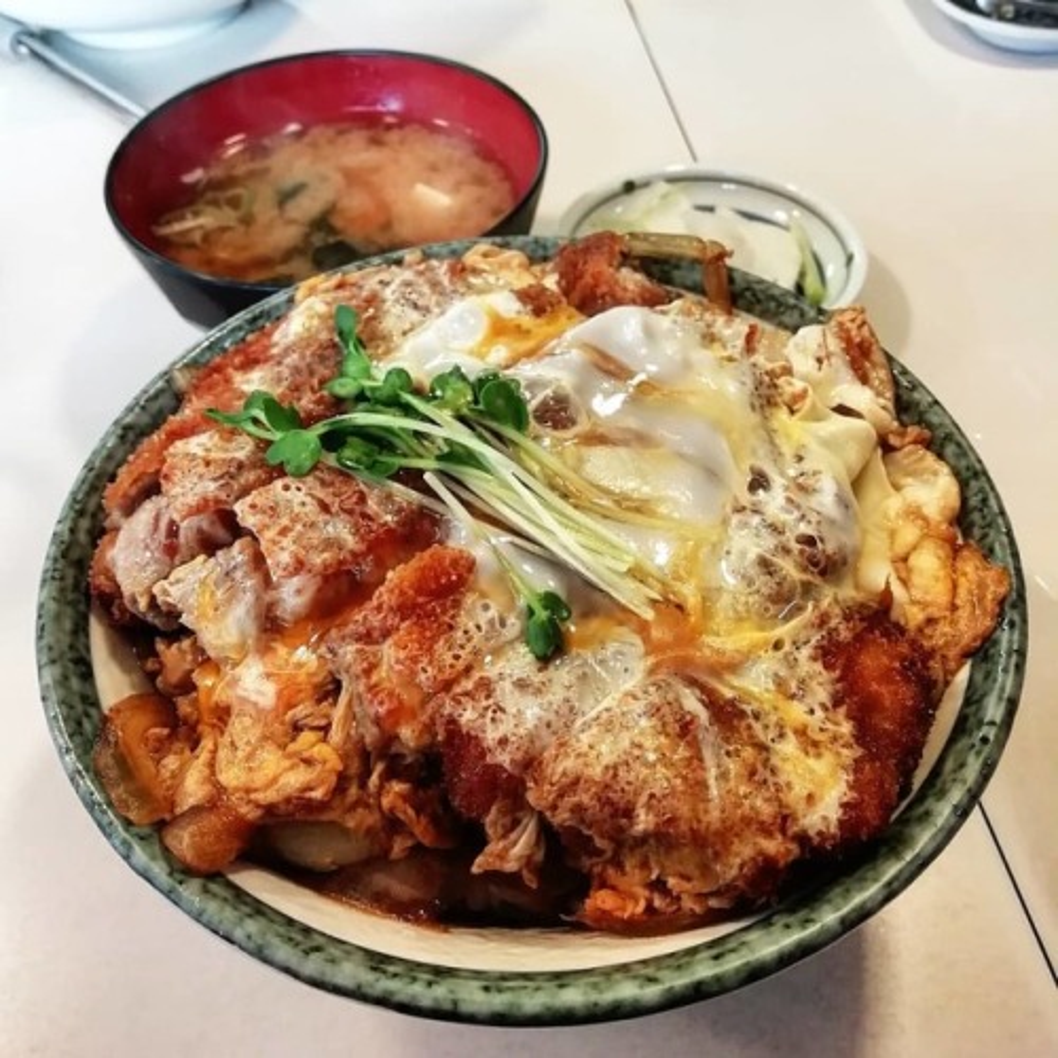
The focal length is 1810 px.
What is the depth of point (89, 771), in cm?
33.2
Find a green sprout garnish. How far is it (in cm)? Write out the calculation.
Location: (462, 475)
Edge pixels: (250, 394), (678, 593)
Size in the image = sqrt((678 - 250)**2 + (593 - 394)**2) = 472 px
True size ~ 9.1 cm
Depth = focal length * true size / size in the image = 1810 * 9.1 / 472 = 34.9 cm
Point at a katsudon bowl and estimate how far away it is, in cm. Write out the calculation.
Location: (521, 957)
Edge pixels: (56, 745), (978, 796)
Size in the image = sqrt((978 - 56)**2 + (796 - 745)**2) = 923 px
True size ~ 16.2 cm
Depth = focal length * true size / size in the image = 1810 * 16.2 / 923 = 31.8 cm
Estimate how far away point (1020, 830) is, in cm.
40.6
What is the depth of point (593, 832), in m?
0.316
